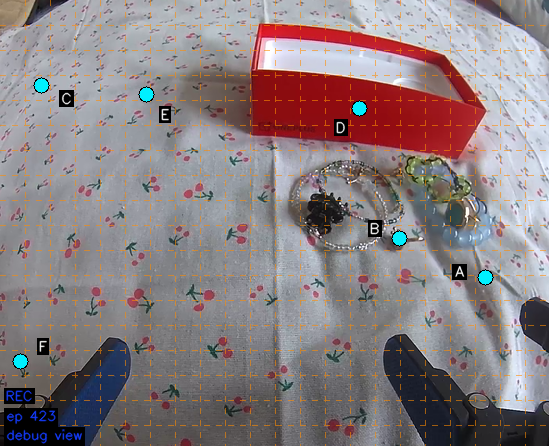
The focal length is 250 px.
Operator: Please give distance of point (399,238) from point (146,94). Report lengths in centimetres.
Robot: 23.7 cm
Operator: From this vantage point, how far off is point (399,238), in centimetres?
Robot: 17.4 cm
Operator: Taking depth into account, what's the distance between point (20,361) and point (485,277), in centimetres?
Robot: 30.4 cm
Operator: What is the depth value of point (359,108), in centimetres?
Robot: 19.2 cm
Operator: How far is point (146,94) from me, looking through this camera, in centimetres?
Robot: 23.3 cm
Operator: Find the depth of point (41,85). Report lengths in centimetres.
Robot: 27.5 cm
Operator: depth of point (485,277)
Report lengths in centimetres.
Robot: 15.6 cm
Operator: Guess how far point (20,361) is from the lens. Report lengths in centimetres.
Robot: 11.8 cm
